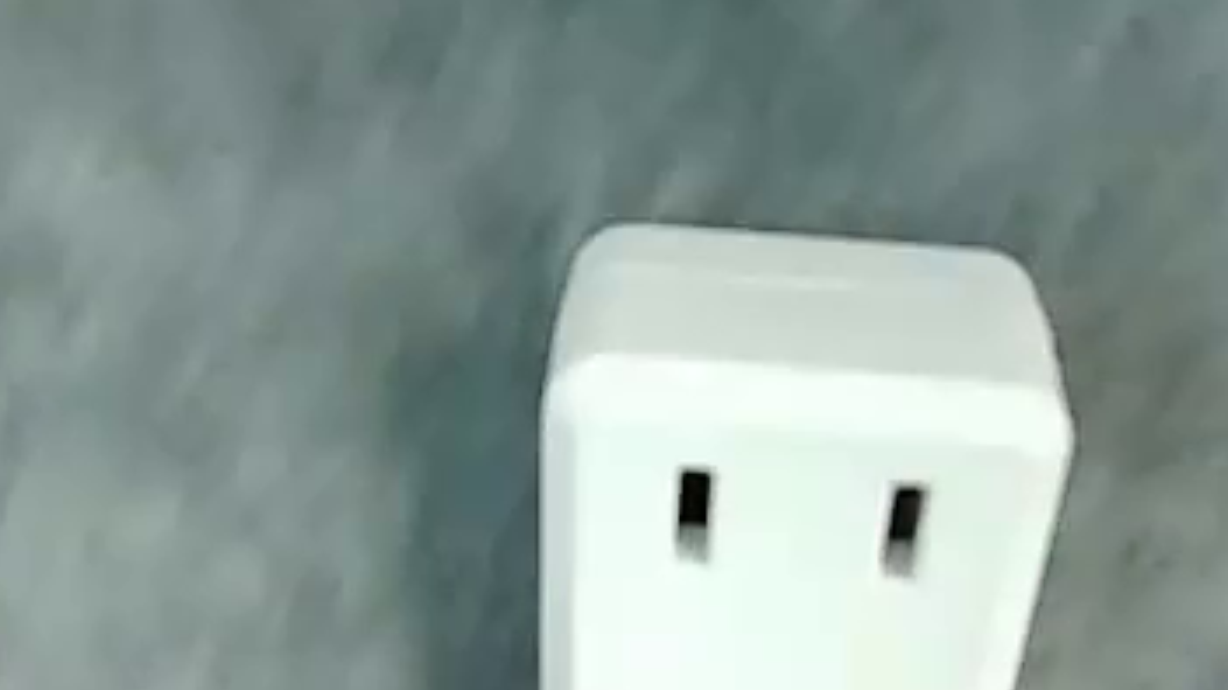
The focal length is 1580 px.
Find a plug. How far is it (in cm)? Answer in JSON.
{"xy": [806, 439], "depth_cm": 9.1}
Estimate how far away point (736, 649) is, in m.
0.102
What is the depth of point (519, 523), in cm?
10.9
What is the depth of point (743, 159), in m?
0.097
